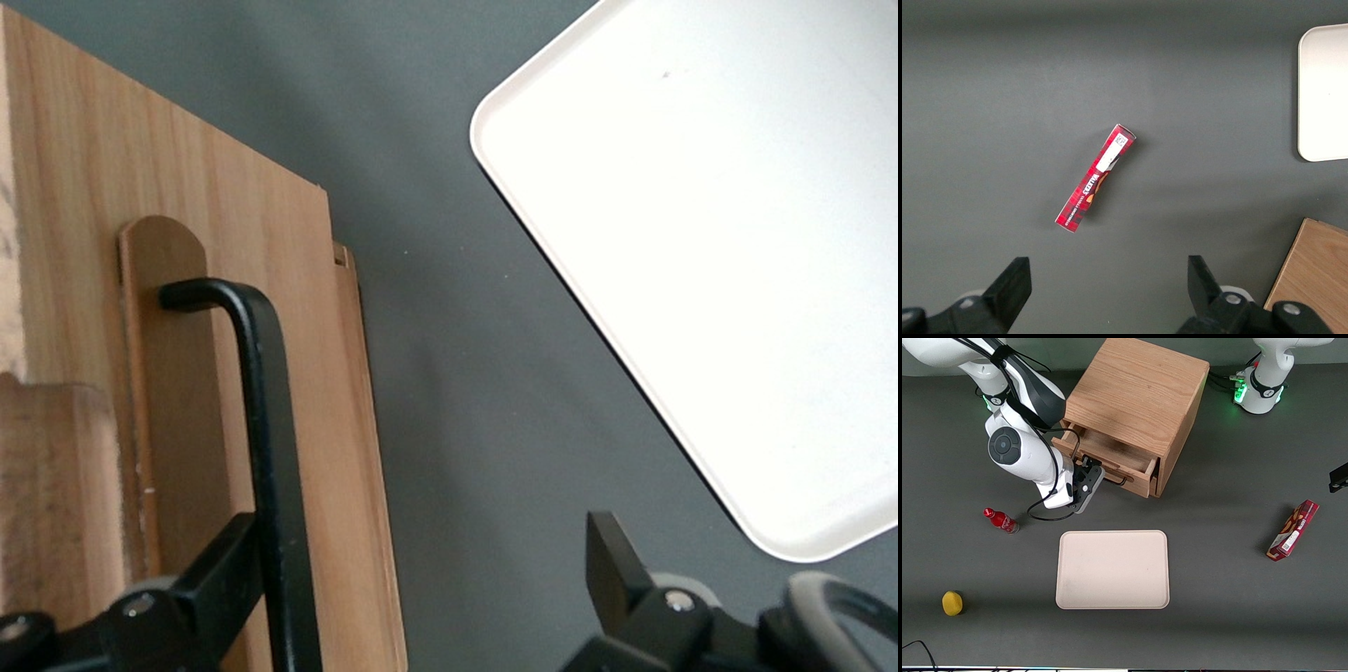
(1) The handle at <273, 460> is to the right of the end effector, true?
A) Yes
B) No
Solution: B
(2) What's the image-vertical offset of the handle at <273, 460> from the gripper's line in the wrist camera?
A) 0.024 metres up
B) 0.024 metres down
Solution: A
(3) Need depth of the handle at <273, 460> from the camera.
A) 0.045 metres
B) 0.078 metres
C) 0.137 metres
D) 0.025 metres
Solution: C
